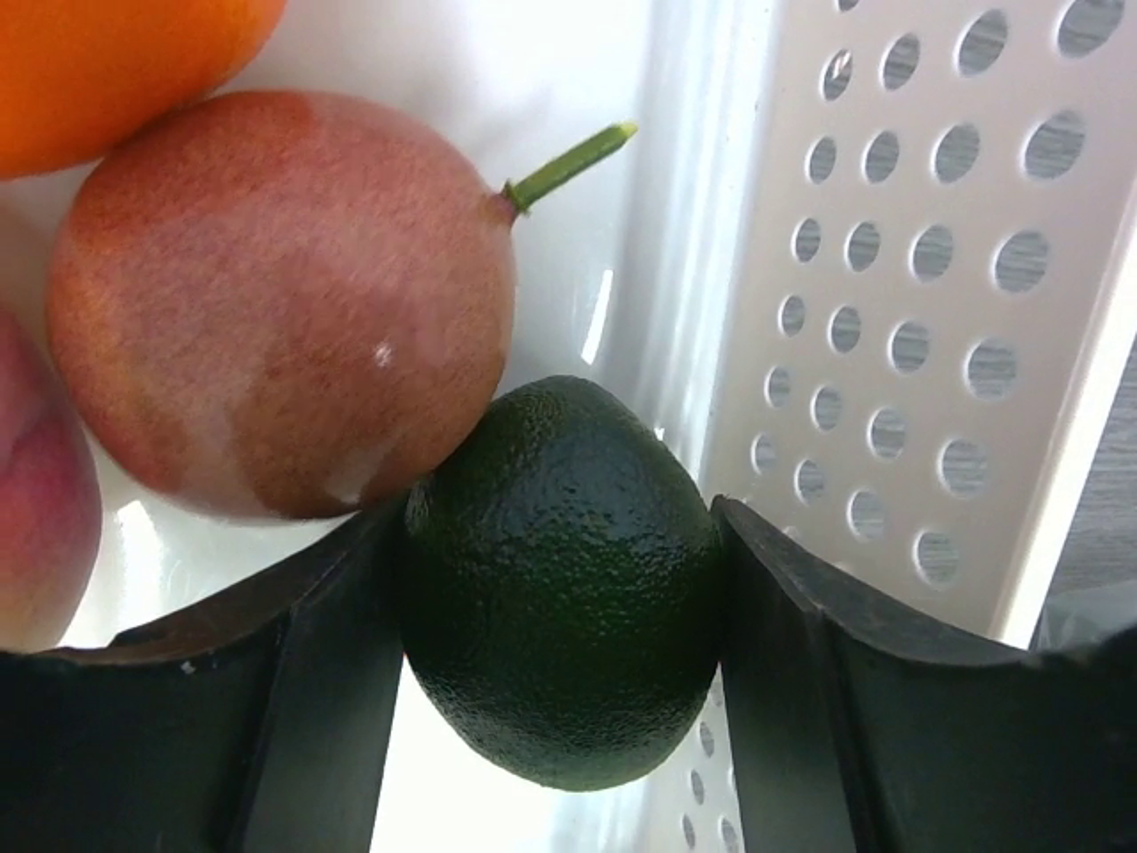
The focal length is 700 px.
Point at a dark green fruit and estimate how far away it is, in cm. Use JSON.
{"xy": [555, 569], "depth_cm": 10.7}
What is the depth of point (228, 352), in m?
0.084
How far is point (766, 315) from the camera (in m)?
0.145
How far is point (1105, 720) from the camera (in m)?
0.043
